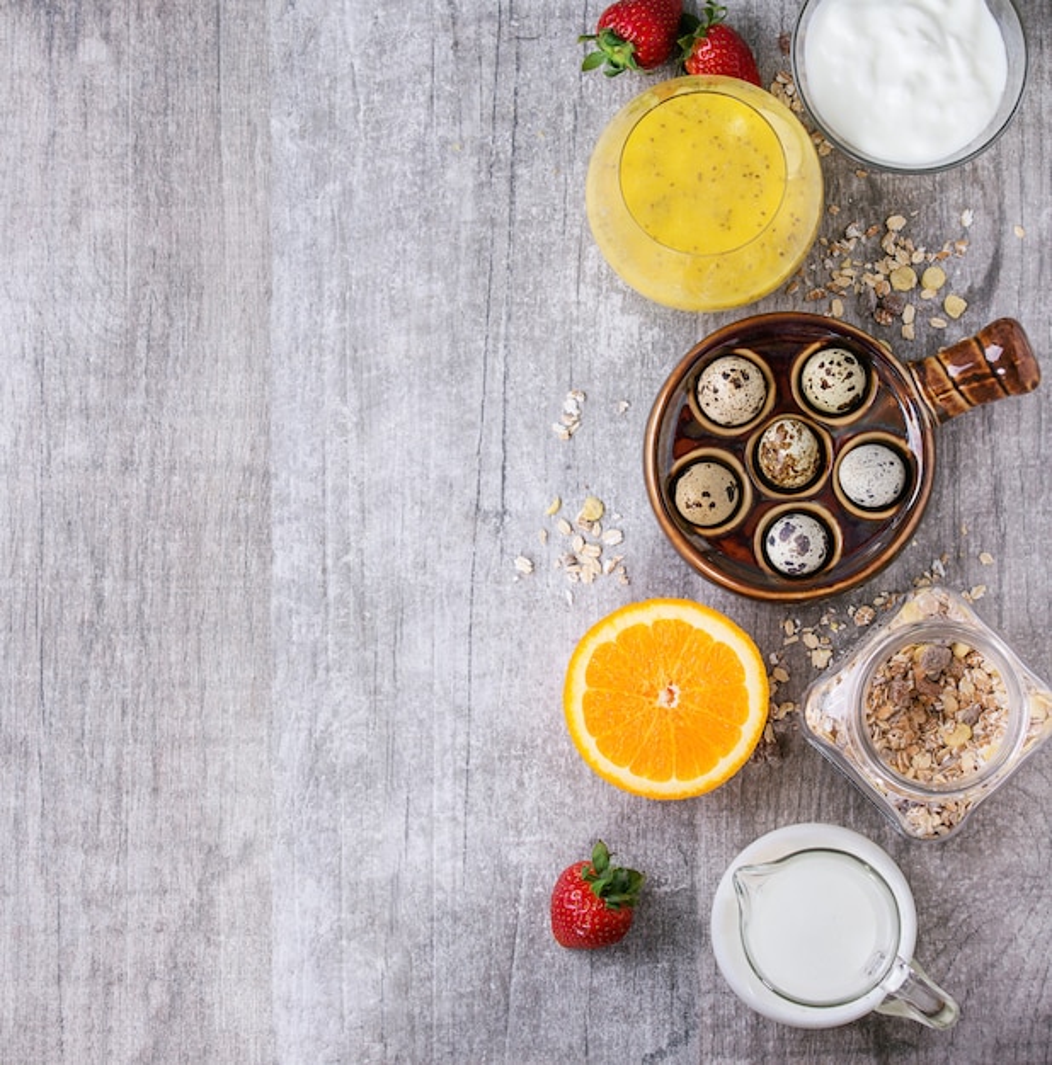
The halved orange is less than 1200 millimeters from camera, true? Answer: yep
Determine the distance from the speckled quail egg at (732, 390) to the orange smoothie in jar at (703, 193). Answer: 71 millimeters
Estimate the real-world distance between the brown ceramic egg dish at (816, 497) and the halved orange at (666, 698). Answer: 92 millimeters
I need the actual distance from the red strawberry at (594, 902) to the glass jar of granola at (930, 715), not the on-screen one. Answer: 140 millimeters
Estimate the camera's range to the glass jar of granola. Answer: 669 millimeters
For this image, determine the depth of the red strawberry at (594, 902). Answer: 677 millimeters
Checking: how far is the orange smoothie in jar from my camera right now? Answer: 656 millimeters
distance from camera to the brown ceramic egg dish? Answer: 674 millimeters
